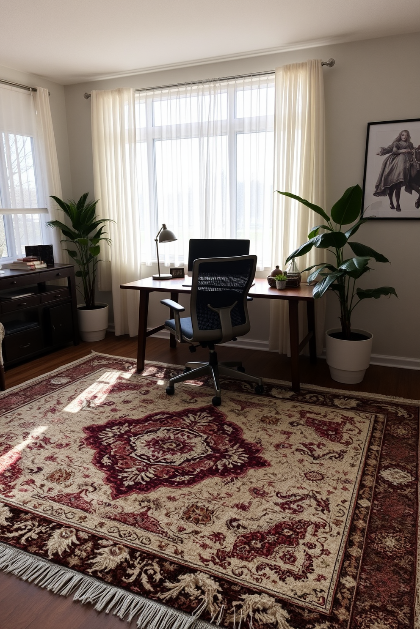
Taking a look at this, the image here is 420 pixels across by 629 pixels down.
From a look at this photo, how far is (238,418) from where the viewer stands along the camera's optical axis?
2.94 meters

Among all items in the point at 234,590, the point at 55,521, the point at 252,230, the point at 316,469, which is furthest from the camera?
the point at 252,230

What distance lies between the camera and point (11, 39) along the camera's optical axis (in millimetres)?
3541

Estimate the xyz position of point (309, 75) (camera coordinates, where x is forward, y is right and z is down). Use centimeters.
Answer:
(370, 83, -200)

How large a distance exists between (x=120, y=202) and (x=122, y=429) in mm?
2715

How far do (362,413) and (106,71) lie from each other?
4.02 metres

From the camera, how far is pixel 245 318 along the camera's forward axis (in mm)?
3240

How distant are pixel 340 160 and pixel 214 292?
1799 millimetres

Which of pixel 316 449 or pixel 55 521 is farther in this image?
pixel 316 449

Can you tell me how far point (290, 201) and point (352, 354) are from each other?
1.48m

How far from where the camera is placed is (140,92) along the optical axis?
4.48 m

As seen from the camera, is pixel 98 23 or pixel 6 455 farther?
pixel 98 23

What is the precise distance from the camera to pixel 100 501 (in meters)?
2.12

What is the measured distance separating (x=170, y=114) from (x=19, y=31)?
4.80 feet

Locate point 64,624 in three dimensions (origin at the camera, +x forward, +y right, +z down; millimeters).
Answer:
(1505, -495, 1052)

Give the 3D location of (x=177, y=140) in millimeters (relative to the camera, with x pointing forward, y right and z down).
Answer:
(4395, -325, -1726)

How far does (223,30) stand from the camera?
343cm

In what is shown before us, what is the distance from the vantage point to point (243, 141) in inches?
162

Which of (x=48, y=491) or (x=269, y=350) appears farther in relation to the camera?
(x=269, y=350)

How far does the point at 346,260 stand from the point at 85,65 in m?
3.10

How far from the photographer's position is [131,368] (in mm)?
3893

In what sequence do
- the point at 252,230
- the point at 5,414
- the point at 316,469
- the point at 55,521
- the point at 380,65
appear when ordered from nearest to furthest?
the point at 55,521, the point at 316,469, the point at 5,414, the point at 380,65, the point at 252,230

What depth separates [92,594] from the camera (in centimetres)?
161
